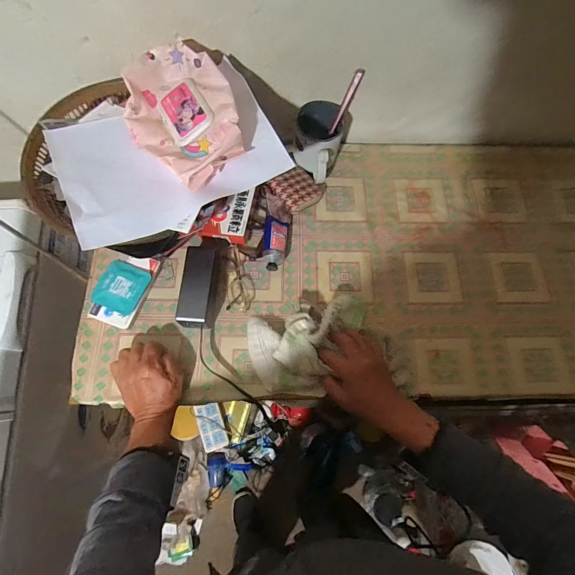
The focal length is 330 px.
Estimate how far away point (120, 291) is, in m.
0.55
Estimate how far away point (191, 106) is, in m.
0.43
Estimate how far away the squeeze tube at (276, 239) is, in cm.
58.8
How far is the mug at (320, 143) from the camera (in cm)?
61.3
